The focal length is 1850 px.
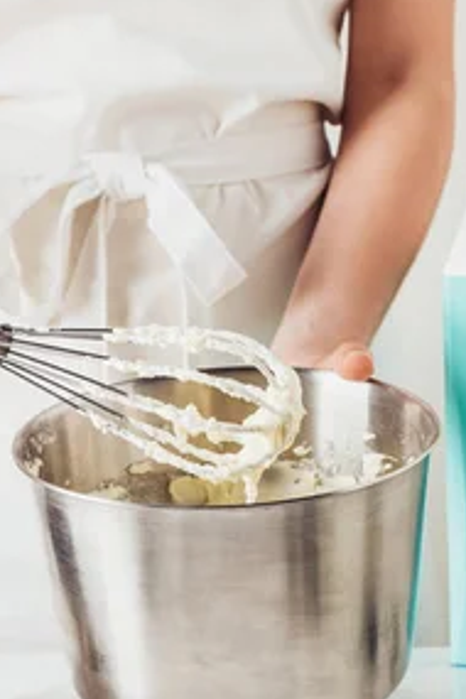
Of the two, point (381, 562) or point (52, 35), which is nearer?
point (381, 562)

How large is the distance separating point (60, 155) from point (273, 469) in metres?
0.50

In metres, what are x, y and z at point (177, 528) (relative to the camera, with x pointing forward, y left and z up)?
(1.14, 0.03, -0.11)

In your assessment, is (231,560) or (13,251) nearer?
(231,560)

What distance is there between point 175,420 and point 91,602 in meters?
0.14

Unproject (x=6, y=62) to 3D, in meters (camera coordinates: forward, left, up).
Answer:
(1.78, 0.22, 0.28)

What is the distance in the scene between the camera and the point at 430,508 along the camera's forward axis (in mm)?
2618

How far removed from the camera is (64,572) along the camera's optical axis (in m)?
1.22

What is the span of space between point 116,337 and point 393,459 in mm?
239

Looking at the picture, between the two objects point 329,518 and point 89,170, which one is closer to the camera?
point 329,518

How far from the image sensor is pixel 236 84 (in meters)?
1.79

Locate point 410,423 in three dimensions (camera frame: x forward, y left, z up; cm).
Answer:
(133, -13, -5)

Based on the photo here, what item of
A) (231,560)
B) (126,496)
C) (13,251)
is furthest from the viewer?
(13,251)

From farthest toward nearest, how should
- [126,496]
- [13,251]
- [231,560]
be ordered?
[13,251]
[126,496]
[231,560]

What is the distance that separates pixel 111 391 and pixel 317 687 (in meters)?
0.27

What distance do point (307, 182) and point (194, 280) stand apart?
0.65 feet

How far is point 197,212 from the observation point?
1722 millimetres

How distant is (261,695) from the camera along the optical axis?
3.89 feet

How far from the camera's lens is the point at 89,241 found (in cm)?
178

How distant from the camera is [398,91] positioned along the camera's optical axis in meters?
1.88

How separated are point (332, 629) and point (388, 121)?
31.3 inches

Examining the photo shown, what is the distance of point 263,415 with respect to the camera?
129 centimetres

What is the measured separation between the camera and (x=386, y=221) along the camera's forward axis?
5.90 feet
